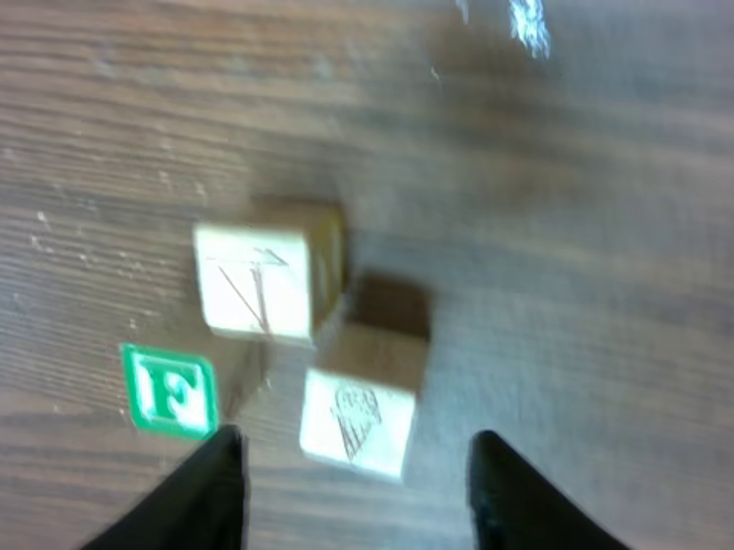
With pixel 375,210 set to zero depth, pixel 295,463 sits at 4 cm.
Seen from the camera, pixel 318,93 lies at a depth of 14 cm.
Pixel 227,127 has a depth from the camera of 15 cm.
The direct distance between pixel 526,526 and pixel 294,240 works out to 8 cm.
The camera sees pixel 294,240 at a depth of 12 cm.
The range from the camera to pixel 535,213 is 13 cm.
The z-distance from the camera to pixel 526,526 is 7 cm.
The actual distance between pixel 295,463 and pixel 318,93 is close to 13 cm.
